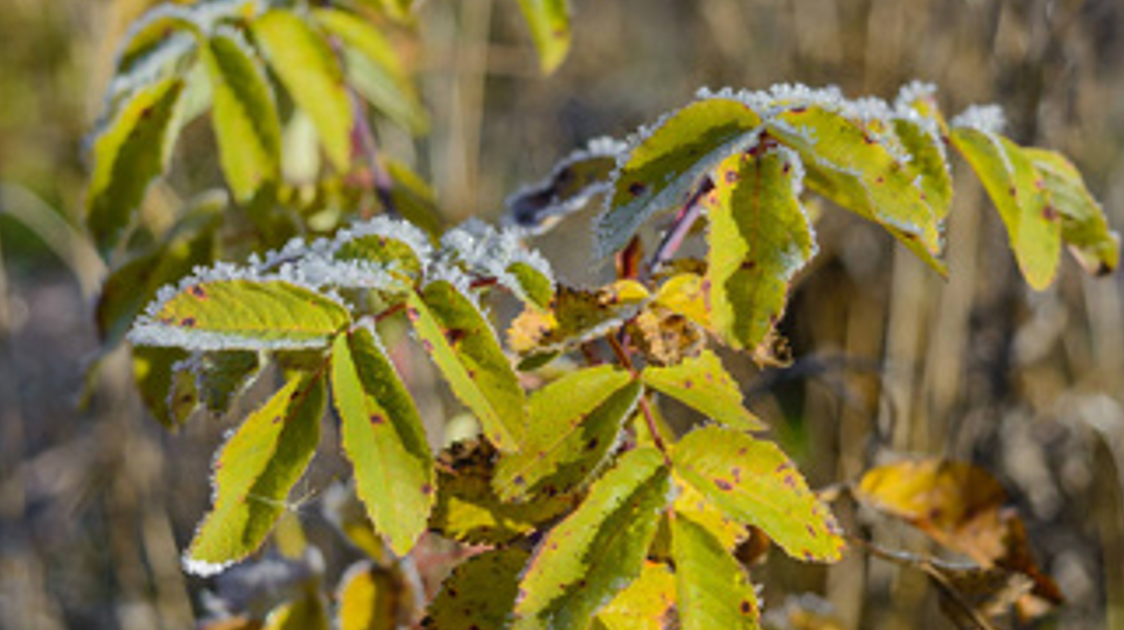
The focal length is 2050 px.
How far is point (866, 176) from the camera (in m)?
0.286
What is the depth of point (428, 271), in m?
0.304
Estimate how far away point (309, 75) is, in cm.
35.2
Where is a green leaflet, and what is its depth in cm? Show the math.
Location: (383, 439)
Endpoints: (351, 330), (411, 547)
Size in pixels = √((411 - 351)² + (547 - 330)²) = 225 px
Real size ≈ 3.1 cm
Depth = focal length · real size / size in pixels = 2050 · 3.1 / 225 = 28.2 cm
